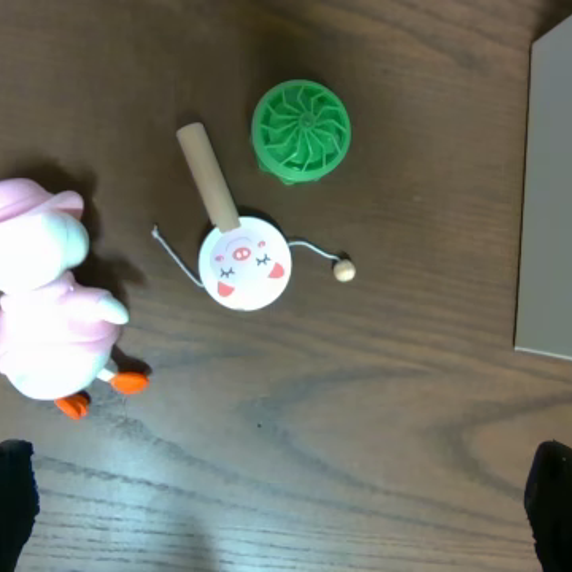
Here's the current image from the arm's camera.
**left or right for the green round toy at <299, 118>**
right

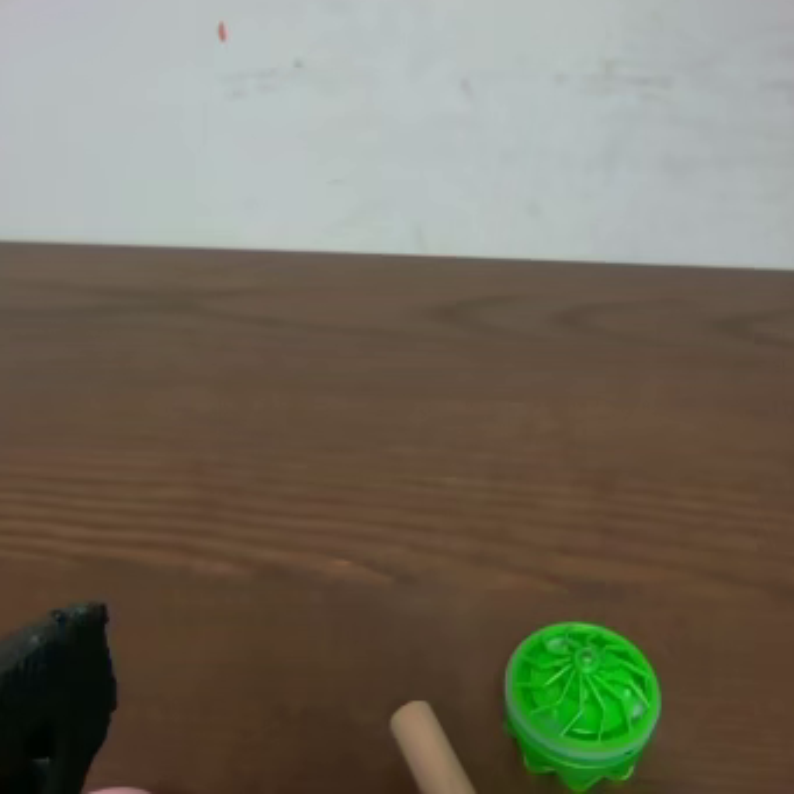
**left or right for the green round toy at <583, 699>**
right

